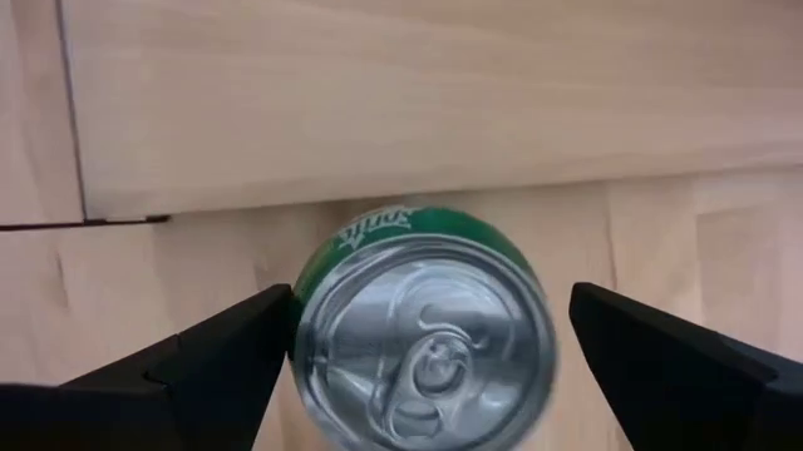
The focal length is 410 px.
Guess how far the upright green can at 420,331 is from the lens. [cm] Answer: 9.3 centimeters
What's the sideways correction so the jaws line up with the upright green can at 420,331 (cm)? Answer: Left: 0.5 centimeters
